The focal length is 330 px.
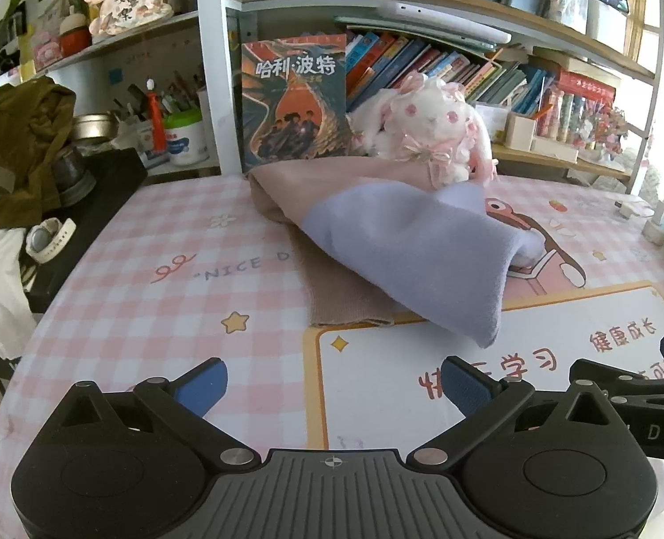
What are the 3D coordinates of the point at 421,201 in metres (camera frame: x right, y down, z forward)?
(0.085, -0.066, 0.303)

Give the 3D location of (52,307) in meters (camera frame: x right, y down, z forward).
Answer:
(-0.347, 0.044, 0.298)

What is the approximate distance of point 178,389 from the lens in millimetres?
93

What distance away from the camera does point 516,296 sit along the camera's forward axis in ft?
1.013

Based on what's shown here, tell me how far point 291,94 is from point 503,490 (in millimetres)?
514

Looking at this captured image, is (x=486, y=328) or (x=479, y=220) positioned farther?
(x=479, y=220)

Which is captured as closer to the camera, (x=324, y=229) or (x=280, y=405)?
(x=280, y=405)

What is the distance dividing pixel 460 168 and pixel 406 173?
0.102 m

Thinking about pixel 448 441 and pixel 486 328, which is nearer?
pixel 448 441

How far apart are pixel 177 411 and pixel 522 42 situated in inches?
34.69

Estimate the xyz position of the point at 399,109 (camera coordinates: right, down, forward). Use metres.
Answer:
(0.099, -0.238, 0.443)

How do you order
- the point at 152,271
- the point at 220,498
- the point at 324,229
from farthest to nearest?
the point at 152,271
the point at 324,229
the point at 220,498

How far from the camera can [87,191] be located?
0.416m

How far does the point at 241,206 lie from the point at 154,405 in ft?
1.333

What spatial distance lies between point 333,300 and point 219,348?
0.112 metres

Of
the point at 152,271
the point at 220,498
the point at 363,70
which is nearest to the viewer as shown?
the point at 220,498

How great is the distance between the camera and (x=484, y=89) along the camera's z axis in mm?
531

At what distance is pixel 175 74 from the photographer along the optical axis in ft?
1.986

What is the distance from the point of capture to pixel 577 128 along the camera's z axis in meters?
0.530

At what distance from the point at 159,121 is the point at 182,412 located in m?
0.584

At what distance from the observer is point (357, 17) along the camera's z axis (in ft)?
1.405

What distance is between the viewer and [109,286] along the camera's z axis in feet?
1.075

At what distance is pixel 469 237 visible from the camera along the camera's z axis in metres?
0.255
